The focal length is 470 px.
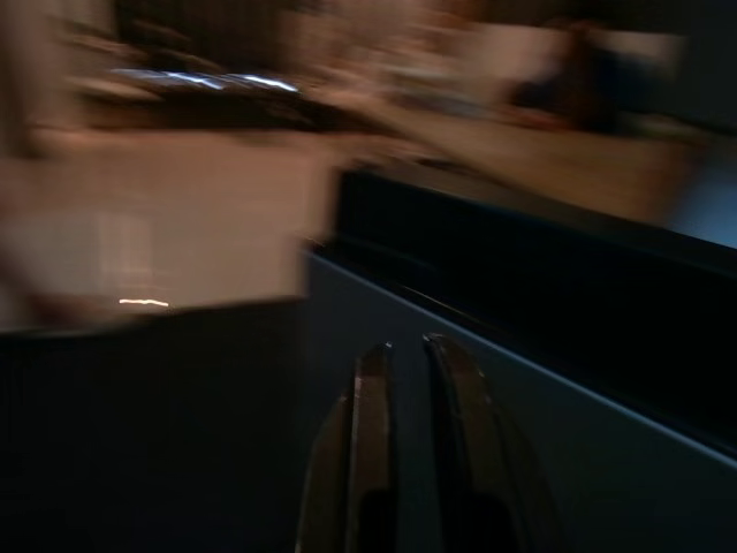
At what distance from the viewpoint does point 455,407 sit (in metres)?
0.078

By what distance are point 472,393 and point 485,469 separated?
0.60 inches

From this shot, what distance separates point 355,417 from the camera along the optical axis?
0.078 meters

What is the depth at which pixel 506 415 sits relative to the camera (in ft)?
0.262

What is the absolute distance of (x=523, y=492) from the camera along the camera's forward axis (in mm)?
66

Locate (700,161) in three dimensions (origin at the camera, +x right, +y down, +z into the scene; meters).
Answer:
(0.624, -0.199, 0.871)

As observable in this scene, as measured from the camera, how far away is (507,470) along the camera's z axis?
6.9 centimetres

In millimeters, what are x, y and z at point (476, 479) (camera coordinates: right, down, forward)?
(16, 31, 67)

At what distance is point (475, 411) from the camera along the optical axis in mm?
78

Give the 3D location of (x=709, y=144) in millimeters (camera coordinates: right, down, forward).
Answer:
(643, -232, 874)

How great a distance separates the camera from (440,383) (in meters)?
0.086

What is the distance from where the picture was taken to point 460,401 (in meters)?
0.079

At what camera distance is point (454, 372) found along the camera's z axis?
8.6 centimetres
